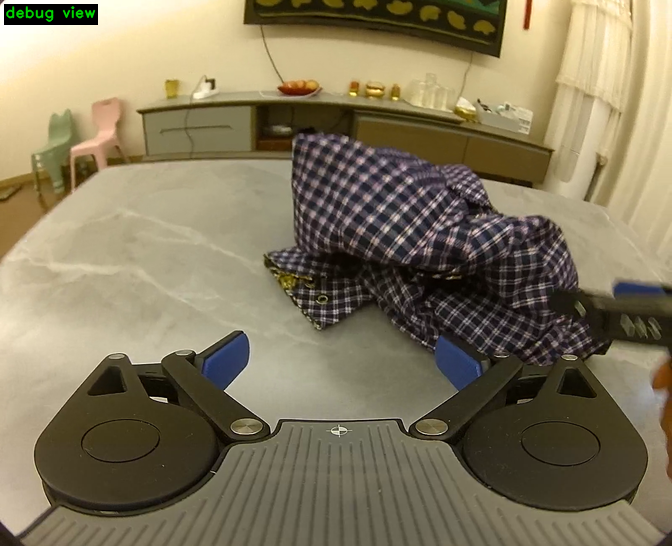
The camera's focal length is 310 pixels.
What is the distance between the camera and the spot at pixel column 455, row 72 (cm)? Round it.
155 cm.

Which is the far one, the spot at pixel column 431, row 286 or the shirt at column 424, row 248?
The spot at pixel column 431, row 286.

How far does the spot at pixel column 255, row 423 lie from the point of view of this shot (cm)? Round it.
6 cm.

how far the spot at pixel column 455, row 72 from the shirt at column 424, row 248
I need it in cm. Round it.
188 cm.

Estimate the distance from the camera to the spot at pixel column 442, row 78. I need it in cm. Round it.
157 cm.

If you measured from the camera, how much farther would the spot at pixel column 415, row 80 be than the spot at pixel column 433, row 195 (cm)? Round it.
136 cm.

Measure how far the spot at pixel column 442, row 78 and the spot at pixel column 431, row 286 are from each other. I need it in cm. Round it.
182 cm.

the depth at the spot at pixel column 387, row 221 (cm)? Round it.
21 cm.

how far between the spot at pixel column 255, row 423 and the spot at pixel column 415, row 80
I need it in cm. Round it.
194 cm.

